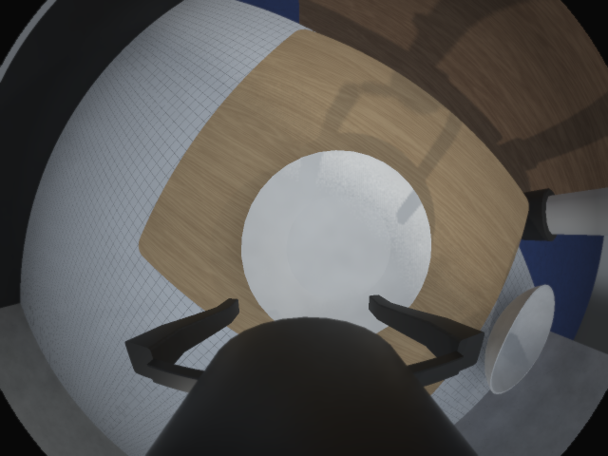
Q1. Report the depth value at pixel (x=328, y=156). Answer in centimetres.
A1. About 18.1 centimetres

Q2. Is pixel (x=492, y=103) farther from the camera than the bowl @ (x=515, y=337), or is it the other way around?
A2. Pixel (x=492, y=103)

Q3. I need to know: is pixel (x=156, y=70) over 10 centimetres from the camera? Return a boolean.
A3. True

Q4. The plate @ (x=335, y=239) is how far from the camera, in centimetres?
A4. About 19.5 centimetres

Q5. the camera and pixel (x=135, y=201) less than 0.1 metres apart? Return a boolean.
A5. False

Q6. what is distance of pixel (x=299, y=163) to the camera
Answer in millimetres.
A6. About 181 millimetres

